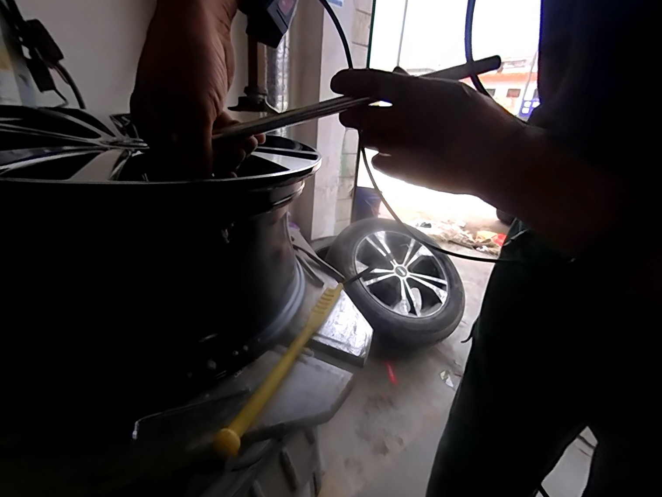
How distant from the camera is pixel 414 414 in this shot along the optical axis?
1049mm

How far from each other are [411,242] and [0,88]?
136.3 centimetres

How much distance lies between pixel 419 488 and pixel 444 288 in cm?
71.6

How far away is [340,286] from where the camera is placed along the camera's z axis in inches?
17.64

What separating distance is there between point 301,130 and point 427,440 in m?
1.46

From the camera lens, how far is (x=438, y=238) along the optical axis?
8.153 ft

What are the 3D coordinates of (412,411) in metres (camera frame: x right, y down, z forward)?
(0.280, 0.560, 1.060)

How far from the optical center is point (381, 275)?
4.197 feet

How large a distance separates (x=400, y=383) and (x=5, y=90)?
1395 mm

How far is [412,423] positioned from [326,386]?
2.901 ft

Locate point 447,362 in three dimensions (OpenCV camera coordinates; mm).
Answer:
(461, 449, 1220)

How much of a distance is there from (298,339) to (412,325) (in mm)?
899

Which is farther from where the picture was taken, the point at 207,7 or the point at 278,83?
the point at 278,83

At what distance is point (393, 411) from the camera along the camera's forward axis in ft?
3.52

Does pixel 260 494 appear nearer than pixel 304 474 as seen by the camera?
Yes

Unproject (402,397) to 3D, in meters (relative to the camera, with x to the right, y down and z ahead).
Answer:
(0.262, 0.542, 1.129)

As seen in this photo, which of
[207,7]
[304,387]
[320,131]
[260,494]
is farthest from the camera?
[320,131]

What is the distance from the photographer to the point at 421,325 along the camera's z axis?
116.6 cm

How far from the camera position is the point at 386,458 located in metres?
0.91

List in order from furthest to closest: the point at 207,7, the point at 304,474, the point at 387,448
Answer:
the point at 387,448 → the point at 304,474 → the point at 207,7

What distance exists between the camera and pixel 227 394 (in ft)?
0.92

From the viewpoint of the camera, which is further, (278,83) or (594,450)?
(278,83)

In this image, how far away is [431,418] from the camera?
40.34 inches
